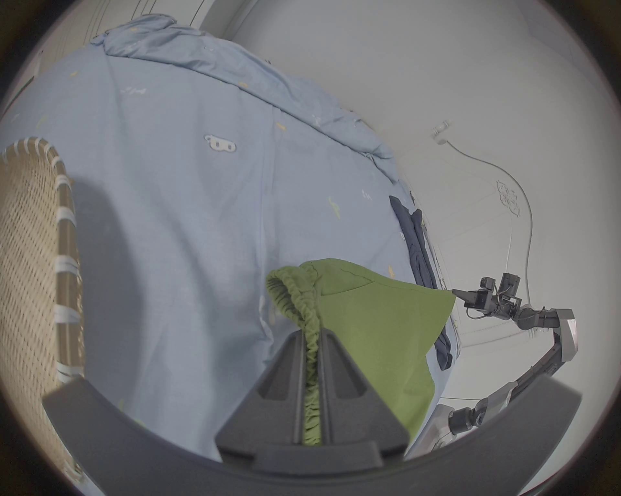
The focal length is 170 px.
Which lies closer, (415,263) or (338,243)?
(338,243)

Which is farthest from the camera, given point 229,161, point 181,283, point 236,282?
point 229,161

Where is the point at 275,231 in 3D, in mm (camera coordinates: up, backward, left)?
(22, -213, 47)

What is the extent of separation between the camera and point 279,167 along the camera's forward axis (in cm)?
27.0

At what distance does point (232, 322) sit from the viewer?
0.14 meters

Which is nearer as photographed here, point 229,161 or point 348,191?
point 229,161

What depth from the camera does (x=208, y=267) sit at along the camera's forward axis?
0.14 m

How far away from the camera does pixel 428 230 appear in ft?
3.01

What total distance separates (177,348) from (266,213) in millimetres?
180

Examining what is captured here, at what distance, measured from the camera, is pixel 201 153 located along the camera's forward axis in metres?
0.18

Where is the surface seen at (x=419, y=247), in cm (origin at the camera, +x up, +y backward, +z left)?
(0.1, -61.1, -43.8)

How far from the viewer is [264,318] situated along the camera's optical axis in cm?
16.0

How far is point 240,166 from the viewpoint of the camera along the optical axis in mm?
216

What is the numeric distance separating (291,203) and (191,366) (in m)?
0.24

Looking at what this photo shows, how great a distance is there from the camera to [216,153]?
19.5cm

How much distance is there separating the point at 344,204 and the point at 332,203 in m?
0.04

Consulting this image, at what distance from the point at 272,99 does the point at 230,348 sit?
1.804 ft

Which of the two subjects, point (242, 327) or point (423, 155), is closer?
point (242, 327)

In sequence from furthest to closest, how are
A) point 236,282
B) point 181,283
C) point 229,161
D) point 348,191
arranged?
point 348,191 > point 229,161 > point 236,282 > point 181,283

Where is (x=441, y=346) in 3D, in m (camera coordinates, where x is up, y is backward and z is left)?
(-0.329, -0.419, -0.430)

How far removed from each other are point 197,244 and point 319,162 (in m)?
0.33

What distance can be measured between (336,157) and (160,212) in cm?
45.5

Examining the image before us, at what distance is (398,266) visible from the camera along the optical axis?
0.43m
